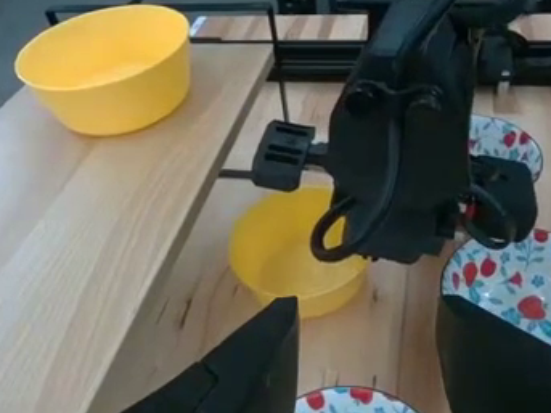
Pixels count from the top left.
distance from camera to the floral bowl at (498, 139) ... 48.3 centimetres
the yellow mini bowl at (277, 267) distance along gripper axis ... 31.9 centimetres
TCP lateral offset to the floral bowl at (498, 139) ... right 15.0 centimetres
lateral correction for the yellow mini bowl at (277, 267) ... left
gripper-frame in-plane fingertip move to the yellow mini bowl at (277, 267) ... left 5.3 centimetres, down 12.9 centimetres
